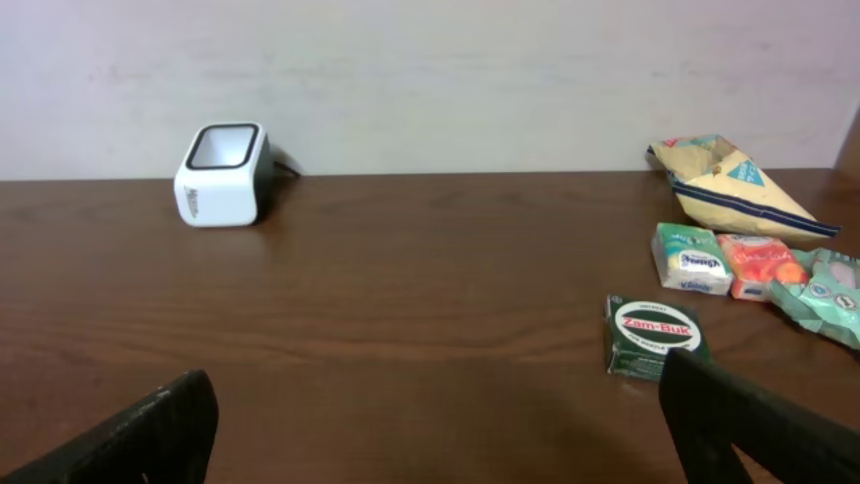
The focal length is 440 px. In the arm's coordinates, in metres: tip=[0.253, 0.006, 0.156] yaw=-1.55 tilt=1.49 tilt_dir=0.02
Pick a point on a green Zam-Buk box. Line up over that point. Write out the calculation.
Green Zam-Buk box: pixel (651, 335)
Spot straight below the gripper: below the picture
Gap right in the picture ≈ 0.155 m
Gap up in the picture ≈ 0.167 m
Picture right, in the arm's axes = (cos(yaw), sin(yaw)) = (cos(-1.55), sin(-1.55)) = (0.021, -1.000)
Picture up, in the arm's axes = (-sin(yaw), cos(yaw)) = (1.000, 0.021)
Move = gap right × picture right + gap up × picture up = 0.155 × (0.021, -1.000) + 0.167 × (1.000, 0.021) = (0.170, -0.151) m
New position = tip + move = (0.253, 0.006) + (0.170, -0.151) = (0.423, -0.145) m
Length of the move = √(0.170² + (-0.151)²) = 0.227 m
Lined up already (within 0.02 m)? 0.227 ≥ 0.02, so no
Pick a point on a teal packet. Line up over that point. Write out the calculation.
Teal packet: pixel (820, 280)
Spot straight below the gripper: below the picture
Gap right in the picture ≈ 0.312 m
Gap up in the picture ≈ 0.222 m
Picture right, in the arm's axes = (cos(yaw), sin(yaw)) = (cos(-1.55), sin(-1.55)) = (0.021, -1.000)
Picture up, in the arm's axes = (-sin(yaw), cos(yaw)) = (1.000, 0.021)
Move = gap right × picture right + gap up × picture up = 0.312 × (0.021, -1.000) + 0.222 × (1.000, 0.021) = (0.229, -0.307) m
New position = tip + move = (0.253, 0.006) + (0.229, -0.307) = (0.482, -0.301) m
Length of the move = √(0.229² + (-0.307)²) = 0.383 m
Lined up already (within 0.02 m)? 0.383 ≥ 0.02, so no
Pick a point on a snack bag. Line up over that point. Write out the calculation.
Snack bag: pixel (727, 182)
Spot straight below the gripper: below the picture
Gap right in the picture ≈ 0.281 m
Gap up in the picture ≈ 0.318 m
Picture right, in the arm's axes = (cos(yaw), sin(yaw)) = (cos(-1.55), sin(-1.55)) = (0.021, -1.000)
Picture up, in the arm's axes = (-sin(yaw), cos(yaw)) = (1.000, 0.021)
Move = gap right × picture right + gap up × picture up = 0.281 × (0.021, -1.000) + 0.318 × (1.000, 0.021) = (0.324, -0.274) m
New position = tip + move = (0.253, 0.006) + (0.324, -0.274) = (0.577, -0.268) m
Length of the move = √(0.324² + (-0.274)²) = 0.424 m
Lined up already (within 0.02 m)? 0.424 ≥ 0.02, so no
